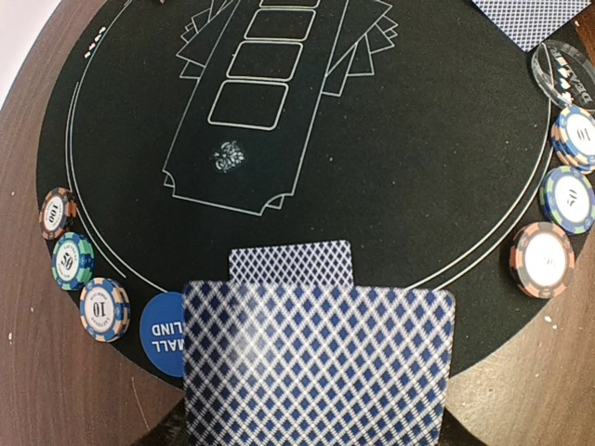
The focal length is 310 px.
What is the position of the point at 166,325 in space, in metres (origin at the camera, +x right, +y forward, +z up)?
(-0.078, 0.159, -0.052)

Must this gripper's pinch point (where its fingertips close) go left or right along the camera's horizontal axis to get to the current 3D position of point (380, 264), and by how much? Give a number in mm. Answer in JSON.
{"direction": "right", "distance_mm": 36}

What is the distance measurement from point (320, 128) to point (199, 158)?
0.242ft

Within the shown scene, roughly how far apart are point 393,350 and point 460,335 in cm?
10.2

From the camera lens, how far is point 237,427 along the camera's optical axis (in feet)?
0.203

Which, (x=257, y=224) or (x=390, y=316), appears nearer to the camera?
(x=390, y=316)

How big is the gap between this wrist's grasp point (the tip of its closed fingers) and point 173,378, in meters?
0.104

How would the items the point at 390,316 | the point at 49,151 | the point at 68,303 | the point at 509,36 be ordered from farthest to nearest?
the point at 49,151 > the point at 68,303 > the point at 509,36 > the point at 390,316

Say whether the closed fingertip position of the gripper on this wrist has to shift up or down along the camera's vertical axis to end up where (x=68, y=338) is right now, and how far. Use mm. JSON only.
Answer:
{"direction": "down", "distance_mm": 26}

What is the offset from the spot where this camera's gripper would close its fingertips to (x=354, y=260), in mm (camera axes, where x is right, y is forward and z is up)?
(23, 60, 39)

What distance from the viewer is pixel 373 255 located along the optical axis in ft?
0.498

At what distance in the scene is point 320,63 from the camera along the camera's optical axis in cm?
17.6

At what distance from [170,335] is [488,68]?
252 millimetres

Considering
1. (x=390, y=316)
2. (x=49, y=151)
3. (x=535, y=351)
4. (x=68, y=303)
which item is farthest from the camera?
(x=49, y=151)

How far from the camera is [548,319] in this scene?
13.2cm

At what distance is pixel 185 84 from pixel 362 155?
133mm

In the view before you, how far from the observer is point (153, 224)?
6.88 inches

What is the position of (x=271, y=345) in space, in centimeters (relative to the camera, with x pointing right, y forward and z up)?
(-0.8, 6.6, -2.5)

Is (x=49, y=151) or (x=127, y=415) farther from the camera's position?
(x=49, y=151)

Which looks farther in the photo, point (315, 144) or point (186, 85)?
point (186, 85)

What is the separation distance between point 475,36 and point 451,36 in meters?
0.019

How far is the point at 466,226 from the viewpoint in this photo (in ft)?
0.480

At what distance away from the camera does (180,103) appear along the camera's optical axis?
0.187m

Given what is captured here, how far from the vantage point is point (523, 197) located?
0.143 metres

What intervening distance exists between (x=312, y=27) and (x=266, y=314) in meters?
0.196

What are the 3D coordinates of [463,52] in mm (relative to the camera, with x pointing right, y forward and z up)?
(102, 162, 117)

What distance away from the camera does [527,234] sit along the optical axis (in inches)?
5.14
